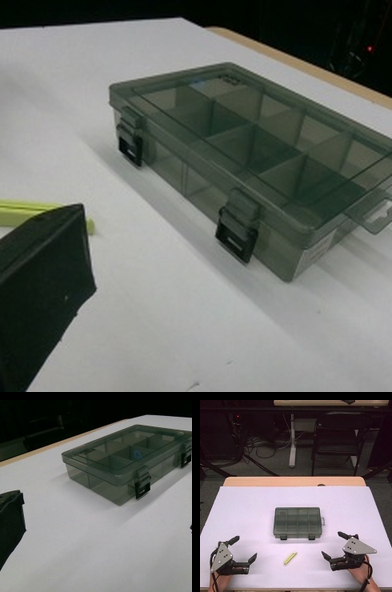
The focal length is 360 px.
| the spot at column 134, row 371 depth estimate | 16.0 centimetres. |
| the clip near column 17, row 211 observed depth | 21.5 centimetres. |
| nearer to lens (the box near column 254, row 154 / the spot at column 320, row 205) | The spot at column 320, row 205. |
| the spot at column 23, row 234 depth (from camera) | 7.5 centimetres. |
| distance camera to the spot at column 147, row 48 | 49.7 centimetres. |
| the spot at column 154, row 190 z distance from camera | 26.0 centimetres. |
